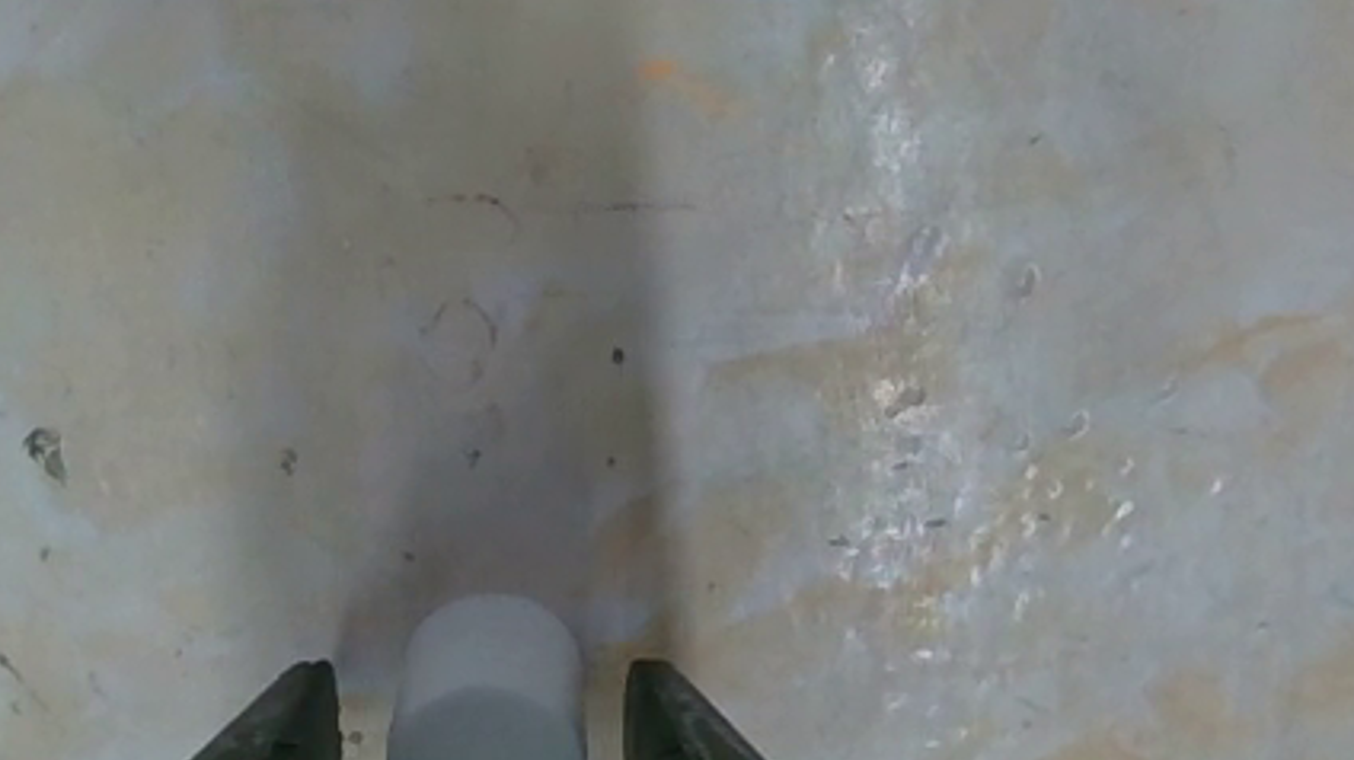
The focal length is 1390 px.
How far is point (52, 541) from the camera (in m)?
0.15
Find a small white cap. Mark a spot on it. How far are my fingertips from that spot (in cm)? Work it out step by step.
Where the fingertips would meet: pixel (481, 689), depth ≈ 14.9 cm
Small white cap: pixel (483, 742), depth ≈ 13.7 cm
Ahead = object depth − fingertip depth = 13.7 − 14.9 = -1.2 cm
Right of the fingertips ≈ 0.1 cm
Down from the fingertips ≈ 0.4 cm
Straight-line distance = √(ahead² + right² + down²) = √((-1.2)² + 0.1² + 0.4²) = 1.3 cm
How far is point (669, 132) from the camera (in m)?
0.13
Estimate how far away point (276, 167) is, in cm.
13.4
